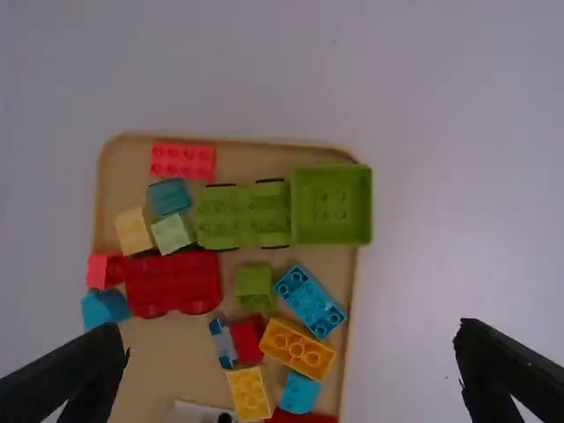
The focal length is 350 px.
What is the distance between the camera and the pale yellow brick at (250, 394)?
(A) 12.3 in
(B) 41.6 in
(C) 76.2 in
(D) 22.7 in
A
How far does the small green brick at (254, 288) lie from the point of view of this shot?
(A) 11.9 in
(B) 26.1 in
A
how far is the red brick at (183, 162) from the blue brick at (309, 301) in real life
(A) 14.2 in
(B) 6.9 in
B
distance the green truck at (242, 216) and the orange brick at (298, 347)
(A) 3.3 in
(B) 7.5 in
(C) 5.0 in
C
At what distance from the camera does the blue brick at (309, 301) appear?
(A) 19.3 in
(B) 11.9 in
B
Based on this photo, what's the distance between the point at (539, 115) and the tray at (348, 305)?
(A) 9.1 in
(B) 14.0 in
A
